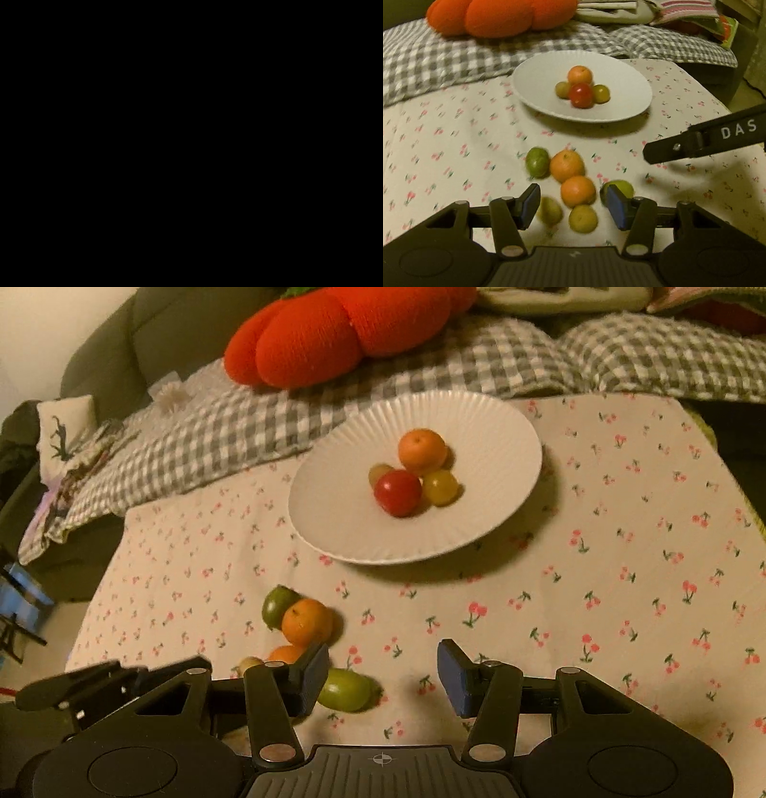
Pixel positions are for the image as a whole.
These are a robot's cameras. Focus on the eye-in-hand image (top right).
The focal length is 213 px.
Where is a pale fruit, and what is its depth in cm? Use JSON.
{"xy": [550, 211], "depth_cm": 18.2}
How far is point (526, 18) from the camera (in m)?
0.339
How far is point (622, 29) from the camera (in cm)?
56.2
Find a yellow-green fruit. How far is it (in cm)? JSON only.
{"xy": [583, 219], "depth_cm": 17.5}
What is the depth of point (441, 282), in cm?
4.0
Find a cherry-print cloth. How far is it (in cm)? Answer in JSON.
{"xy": [434, 146], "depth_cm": 23.5}
